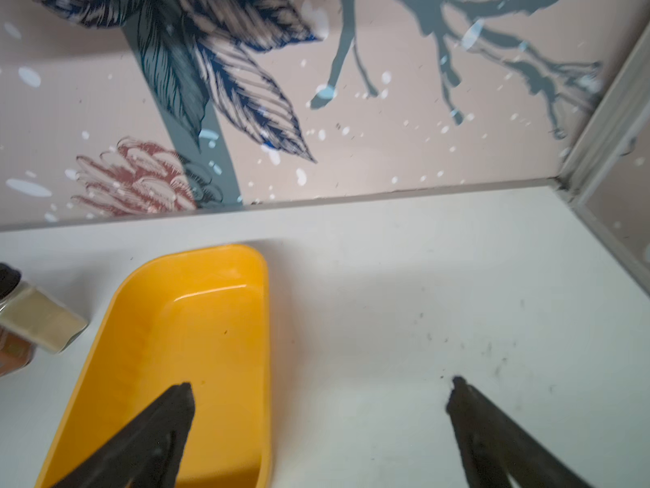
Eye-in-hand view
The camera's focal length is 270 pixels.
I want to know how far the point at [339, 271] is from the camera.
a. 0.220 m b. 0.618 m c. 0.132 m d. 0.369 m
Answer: d.
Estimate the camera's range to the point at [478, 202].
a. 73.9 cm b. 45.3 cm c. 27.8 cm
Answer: b.
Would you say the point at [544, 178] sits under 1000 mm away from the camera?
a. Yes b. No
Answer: a.
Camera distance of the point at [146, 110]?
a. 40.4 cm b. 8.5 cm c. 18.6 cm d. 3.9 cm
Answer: a.
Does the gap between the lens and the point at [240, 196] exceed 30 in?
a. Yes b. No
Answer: b.
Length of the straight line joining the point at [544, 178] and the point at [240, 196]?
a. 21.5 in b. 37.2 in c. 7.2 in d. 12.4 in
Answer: a.
